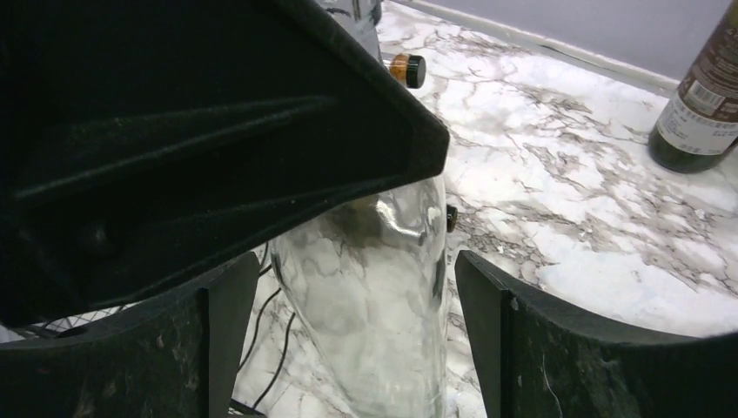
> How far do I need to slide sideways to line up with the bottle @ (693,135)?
0.324 m to the right
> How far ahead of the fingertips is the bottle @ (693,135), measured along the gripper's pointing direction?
approx. 0.213 m
